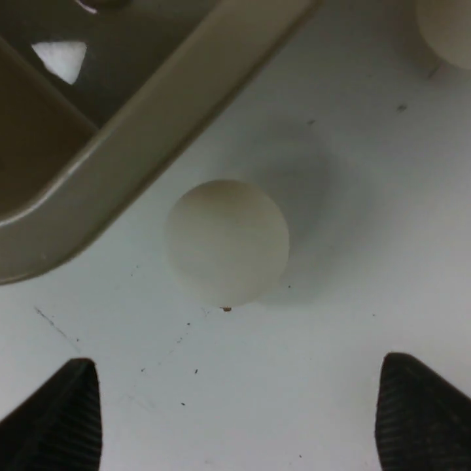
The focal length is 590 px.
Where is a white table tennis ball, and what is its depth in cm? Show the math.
Pixel: (226, 223)
Edges: (227, 180), (227, 307)
Size in the image = 307 − 180 = 127 px
Actual size ≈ 3.8 cm
Depth = focal length × actual size ÷ size in the image = 590 × 3.8 ÷ 127 = 17.7 cm
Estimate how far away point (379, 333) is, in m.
0.200
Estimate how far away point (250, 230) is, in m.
0.168
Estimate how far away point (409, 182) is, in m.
0.196
